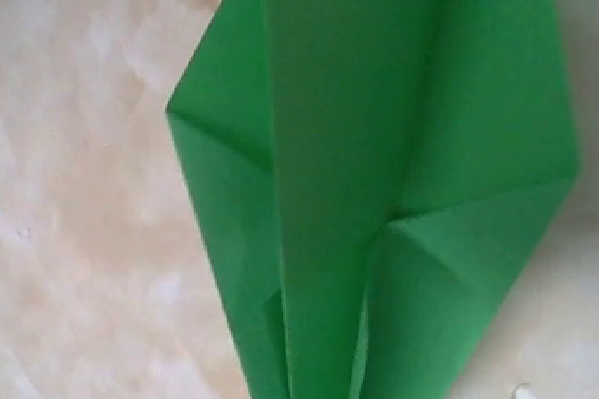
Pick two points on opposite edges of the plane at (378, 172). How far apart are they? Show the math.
Physical size: about 8.3 cm
Opposite edges: (192, 197), (577, 146)
Size in the image = sqrt((577 - 192)^2 + (197 - 146)^2) = 388 px
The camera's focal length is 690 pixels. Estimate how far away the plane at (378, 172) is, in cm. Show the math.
Distance from the camera = focal length * physical size / size in the image = 690 * 8.3 / 388 = 14.8 cm
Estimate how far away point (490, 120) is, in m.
0.15
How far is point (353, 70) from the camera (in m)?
0.14
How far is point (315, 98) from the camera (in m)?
0.14
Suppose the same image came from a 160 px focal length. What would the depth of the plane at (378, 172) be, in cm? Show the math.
Distance from the camera = focal length * physical size / size in the image = 160 * 8.3 / 388 = 3.4 cm
